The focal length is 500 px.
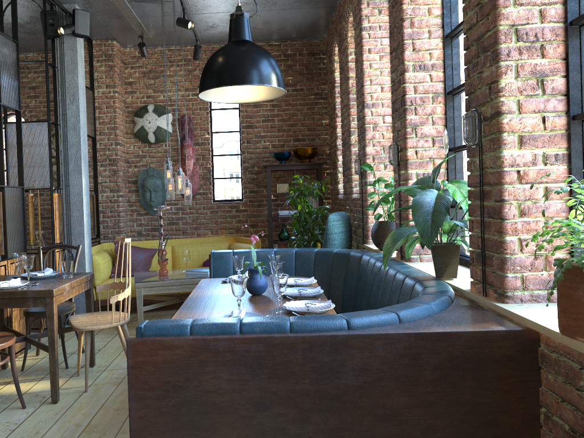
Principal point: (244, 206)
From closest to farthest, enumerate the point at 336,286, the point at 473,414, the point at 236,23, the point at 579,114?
the point at 473,414
the point at 579,114
the point at 236,23
the point at 336,286

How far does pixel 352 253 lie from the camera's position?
12.3 ft

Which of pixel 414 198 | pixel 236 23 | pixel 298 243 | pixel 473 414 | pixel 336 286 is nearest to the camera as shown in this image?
pixel 473 414

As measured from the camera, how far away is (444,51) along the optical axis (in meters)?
3.04

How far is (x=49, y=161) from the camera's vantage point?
495cm

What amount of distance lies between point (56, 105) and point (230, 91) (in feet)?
8.97

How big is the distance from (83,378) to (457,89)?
313cm

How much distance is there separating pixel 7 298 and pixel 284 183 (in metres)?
3.83

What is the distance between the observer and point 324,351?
1664 millimetres

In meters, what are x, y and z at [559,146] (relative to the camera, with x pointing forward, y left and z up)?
(1.85, -1.16, 0.22)

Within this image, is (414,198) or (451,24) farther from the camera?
(451,24)

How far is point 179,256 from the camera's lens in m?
6.30

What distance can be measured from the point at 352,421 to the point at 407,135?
6.30 ft

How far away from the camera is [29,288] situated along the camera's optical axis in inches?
126

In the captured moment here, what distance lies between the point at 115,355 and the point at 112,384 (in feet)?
2.23

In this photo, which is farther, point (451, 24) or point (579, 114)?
point (451, 24)

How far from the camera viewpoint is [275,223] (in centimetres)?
665

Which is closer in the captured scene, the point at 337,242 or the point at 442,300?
the point at 442,300

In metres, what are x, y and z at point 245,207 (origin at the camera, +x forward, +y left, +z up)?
(6.66, -0.02, -0.02)

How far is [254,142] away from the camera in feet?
21.8

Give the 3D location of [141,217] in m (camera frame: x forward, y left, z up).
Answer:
(6.72, 1.38, -0.15)

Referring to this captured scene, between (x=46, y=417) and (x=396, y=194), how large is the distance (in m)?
2.57

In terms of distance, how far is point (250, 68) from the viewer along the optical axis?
274 cm
